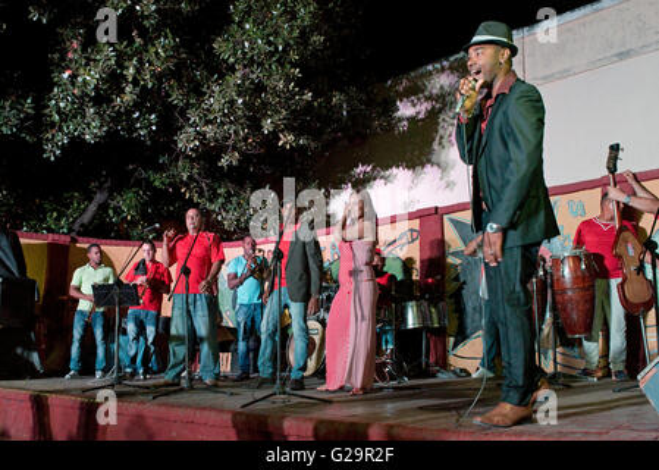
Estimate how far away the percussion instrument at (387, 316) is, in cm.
881.2
